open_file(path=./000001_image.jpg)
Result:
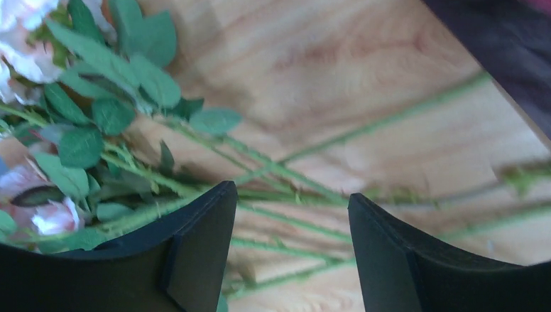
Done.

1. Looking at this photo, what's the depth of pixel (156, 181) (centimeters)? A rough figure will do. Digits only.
26
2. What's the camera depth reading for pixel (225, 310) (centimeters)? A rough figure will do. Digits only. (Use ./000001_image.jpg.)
29
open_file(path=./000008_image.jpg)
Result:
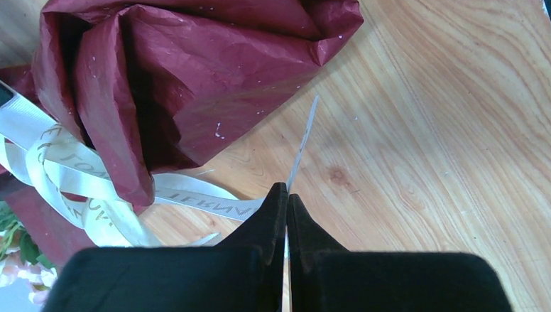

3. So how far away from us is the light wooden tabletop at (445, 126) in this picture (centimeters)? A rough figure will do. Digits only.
14
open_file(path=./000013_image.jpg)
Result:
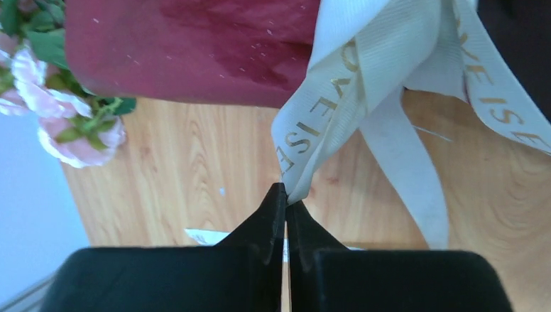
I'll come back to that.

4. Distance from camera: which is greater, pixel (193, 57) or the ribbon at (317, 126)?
pixel (193, 57)
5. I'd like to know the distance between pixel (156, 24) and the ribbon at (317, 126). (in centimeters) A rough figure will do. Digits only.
11
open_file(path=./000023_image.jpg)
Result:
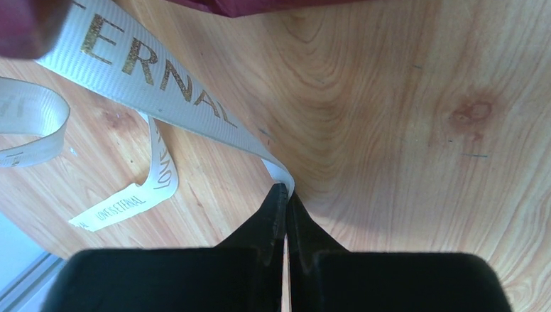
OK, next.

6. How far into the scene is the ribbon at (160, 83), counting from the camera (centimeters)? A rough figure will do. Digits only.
8
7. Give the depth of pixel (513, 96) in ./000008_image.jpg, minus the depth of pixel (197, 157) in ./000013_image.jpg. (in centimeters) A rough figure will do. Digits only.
-15
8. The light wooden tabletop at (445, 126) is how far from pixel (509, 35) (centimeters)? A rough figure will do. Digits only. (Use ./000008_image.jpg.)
5
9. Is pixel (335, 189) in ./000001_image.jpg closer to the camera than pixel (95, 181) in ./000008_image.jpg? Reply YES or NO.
NO.
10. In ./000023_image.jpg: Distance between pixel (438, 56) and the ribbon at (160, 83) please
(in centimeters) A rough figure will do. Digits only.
7
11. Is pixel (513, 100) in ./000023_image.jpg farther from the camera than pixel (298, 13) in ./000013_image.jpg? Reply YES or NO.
NO.
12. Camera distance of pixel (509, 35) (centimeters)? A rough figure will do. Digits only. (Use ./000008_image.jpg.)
11
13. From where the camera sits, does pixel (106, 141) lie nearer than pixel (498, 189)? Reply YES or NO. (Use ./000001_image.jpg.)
NO.
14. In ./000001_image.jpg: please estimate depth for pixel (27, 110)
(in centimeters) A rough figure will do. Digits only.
26
